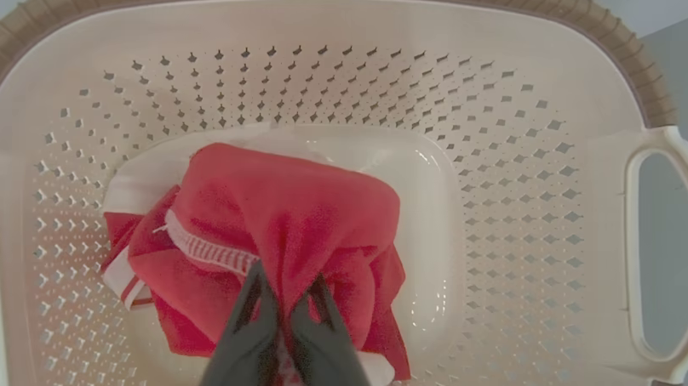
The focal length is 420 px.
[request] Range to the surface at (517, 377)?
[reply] Depth: 19.3 cm.
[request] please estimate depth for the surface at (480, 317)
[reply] The camera is 21.6 cm from the surface at (480, 317).
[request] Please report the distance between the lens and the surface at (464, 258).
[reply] Approximately 23.0 cm.
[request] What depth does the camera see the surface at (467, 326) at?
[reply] Close to 21.8 cm.
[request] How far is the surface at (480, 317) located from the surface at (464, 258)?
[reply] The distance is about 3.2 cm.
